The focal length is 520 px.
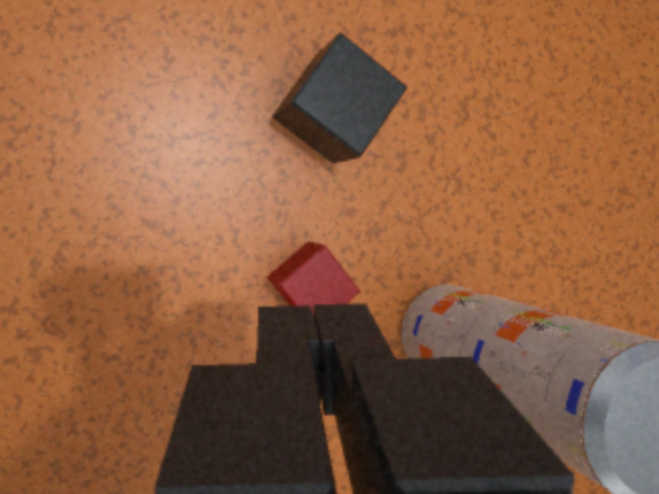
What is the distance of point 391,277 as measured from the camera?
302mm

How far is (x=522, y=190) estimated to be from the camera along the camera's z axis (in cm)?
32.5

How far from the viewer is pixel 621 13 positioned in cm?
33.9

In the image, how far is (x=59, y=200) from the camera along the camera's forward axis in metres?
0.241

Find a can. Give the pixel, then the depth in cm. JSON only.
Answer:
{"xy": [581, 388], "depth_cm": 18.6}

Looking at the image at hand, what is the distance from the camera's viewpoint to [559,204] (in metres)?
0.334

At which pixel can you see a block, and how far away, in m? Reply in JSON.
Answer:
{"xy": [339, 101], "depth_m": 0.240}

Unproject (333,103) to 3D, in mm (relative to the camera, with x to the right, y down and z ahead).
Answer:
(2, -66, 239)

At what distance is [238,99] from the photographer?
26.6cm

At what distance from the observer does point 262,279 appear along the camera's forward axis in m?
0.278

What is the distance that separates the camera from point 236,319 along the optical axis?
0.275 meters

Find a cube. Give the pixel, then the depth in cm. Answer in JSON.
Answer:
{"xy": [313, 279], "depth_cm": 25.5}

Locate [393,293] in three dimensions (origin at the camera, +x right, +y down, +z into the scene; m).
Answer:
(0.035, 0.025, 0.303)
